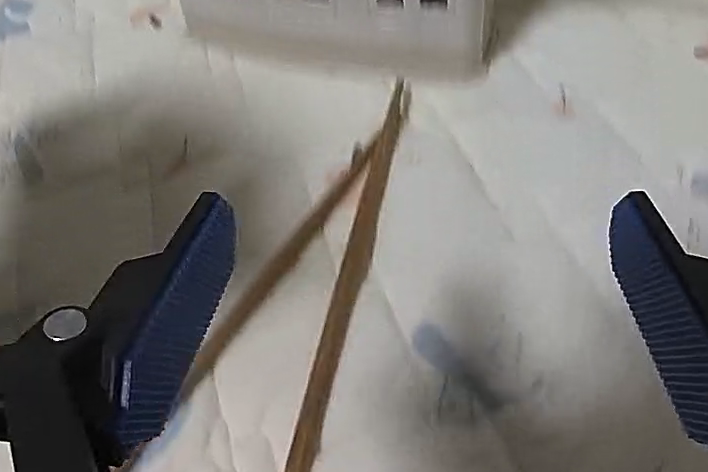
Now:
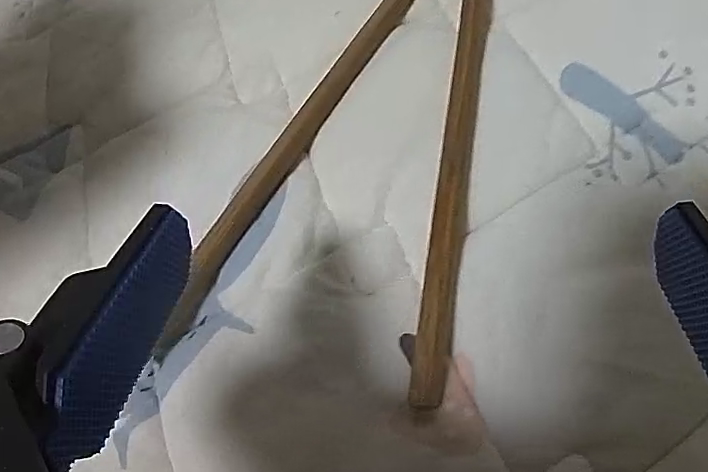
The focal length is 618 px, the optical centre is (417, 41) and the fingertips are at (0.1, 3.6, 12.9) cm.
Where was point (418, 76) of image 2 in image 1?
[300, 319]
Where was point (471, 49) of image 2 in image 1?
[343, 303]
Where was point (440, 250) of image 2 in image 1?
[295, 463]
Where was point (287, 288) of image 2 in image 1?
out of view
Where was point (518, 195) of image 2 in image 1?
[361, 428]
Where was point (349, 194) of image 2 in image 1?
[238, 410]
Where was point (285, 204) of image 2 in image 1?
[192, 409]
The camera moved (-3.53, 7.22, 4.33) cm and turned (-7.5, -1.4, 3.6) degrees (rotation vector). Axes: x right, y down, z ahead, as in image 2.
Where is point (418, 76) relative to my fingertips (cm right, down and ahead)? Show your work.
Match in image 1: (300, 319)
Lens distortion: too large to triangulate
Estimated depth ≈ 19.8 cm
Right of the camera = (x − centre x) × depth / focal length = (418 − 417) × 19.8 / 618 = 0.0 cm
Down from the camera = (y − centre y) × depth / focal length = (76 − 41) × 19.8 / 618 = 1.1 cm
From the fingertips = (right, down, depth) − fingertips = (0.0, 1.1, 19.8) − (0.1, 3.6, 12.9) = (-0.1, -2.5, 6.9) cm
Is that point where the fingertips would close? no
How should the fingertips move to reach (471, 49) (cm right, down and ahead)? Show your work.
Match in image 1: (343, 303)
Lens distortion: too large to triangulate
Estimated depth ≈ 19.9 cm
Right of the camera = (x − centre x) × depth / focal length = (471 − 417) × 19.9 / 618 = 1.7 cm
Down from the camera = (y − centre y) × depth / focal length = (49 − 41) × 19.9 / 618 = 0.3 cm
From the fingertips = (right, down, depth) − fingertips = (1.7, 0.3, 19.9) − (0.1, 3.6, 12.9) = (1.6, -3.3, 7.0) cm
Is that point where the fingertips would close? no
